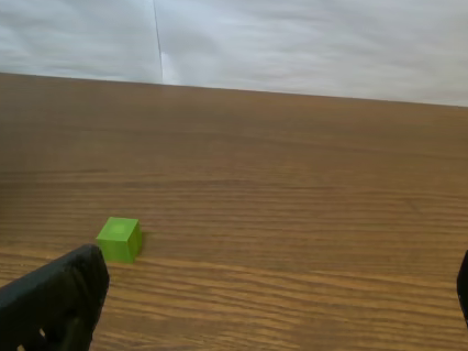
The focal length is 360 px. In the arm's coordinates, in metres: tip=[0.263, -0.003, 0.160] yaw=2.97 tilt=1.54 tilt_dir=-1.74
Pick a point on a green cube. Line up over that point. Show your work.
Green cube: pixel (120, 234)
Going straight down, the gripper lands: below the image
Error right in the image ≈ -0.132 m
Error up in the image ≈ 0.157 m
Image right, in the arm's axes = (cos(yaw), sin(yaw)) = (cos(2.97), sin(2.97)) = (-0.985, 0.171)
Image up, in the arm's axes = (-sin(yaw), cos(yaw)) = (-0.171, -0.985)
Move = error right × image right + error up × image up = -0.132 × (-0.985, 0.171) + 0.157 × (-0.171, -0.985) = (0.103, -0.177) m
Goal = tip + move = (0.263, -0.003) + (0.103, -0.177) = (0.366, -0.180) m
Distance to move = √(0.103² + (-0.177)²) = 0.205 m
Lined up to begin with (within 0.02 m)? 0.205 ≥ 0.02, so no
